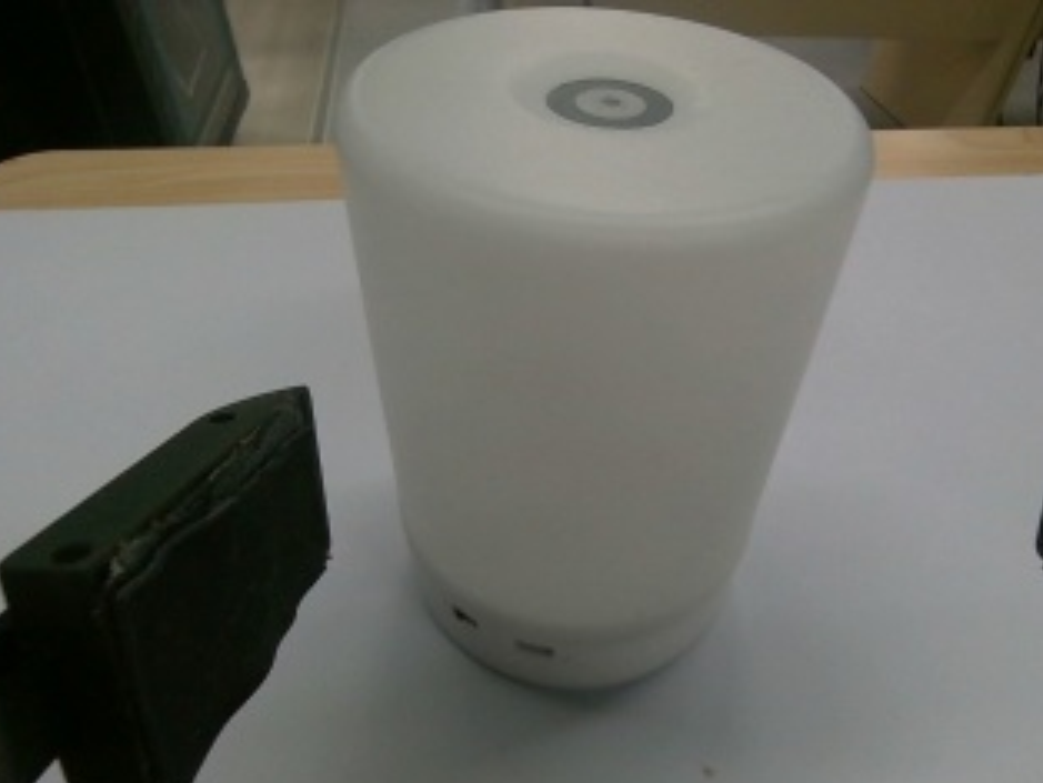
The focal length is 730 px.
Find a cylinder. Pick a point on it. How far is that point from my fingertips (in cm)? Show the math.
Where the fingertips would meet: at (670, 412), depth ≈ 11.2 cm
Cylinder: at (601, 334), depth ≈ 9.7 cm
Forward = object depth - fingertip depth = 9.7 - 11.2 = -1.5 cm
Right of the fingertips ≈ -1.0 cm
Down from the fingertips ≈ -1.1 cm
Total distance = √(forward² + right² + down²) = √((-1.5)² + (-1.0)² + (-1.1)²) = 2.1 cm
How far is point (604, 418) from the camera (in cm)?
10.7
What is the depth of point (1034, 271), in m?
0.305
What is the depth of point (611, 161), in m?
0.096
